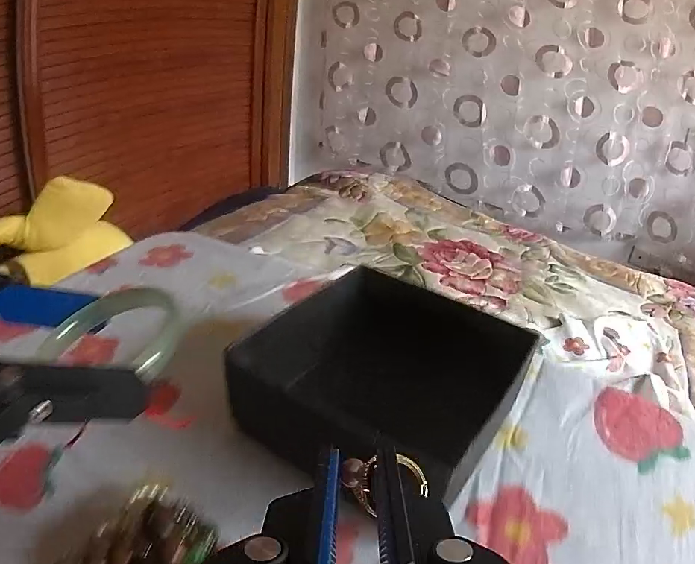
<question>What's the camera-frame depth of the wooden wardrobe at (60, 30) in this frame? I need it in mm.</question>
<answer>659</answer>
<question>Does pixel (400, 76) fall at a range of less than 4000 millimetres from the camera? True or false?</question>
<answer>true</answer>
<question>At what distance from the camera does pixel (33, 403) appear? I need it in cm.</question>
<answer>10.1</answer>
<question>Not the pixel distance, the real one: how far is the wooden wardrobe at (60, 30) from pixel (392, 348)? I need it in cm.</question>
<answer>87.0</answer>
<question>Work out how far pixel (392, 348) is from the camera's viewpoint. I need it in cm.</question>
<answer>30.2</answer>
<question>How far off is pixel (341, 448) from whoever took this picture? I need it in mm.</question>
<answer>192</answer>
